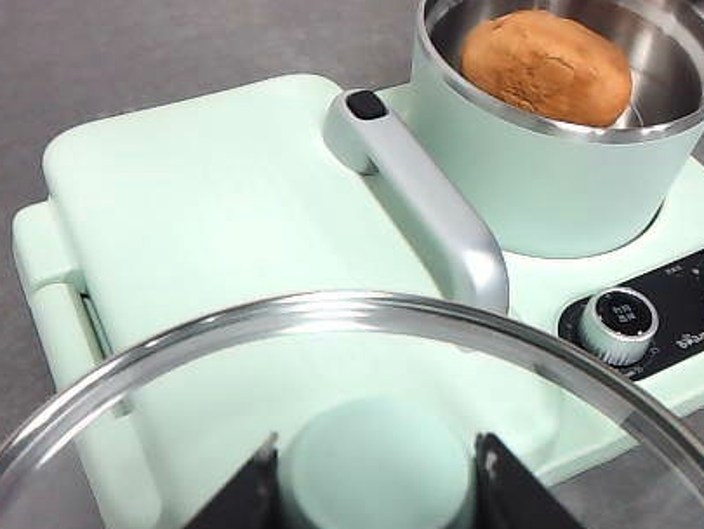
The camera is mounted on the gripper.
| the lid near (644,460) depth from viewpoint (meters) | 0.171 |
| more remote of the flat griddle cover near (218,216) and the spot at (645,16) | spot at (645,16) |
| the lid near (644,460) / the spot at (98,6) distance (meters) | 0.588 |
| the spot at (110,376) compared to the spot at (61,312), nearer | spot at (110,376) |
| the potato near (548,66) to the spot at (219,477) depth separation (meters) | 0.115 |
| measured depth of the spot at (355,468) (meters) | 0.111 |
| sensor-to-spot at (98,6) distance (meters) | 0.635 |
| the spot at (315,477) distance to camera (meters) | 0.109 |
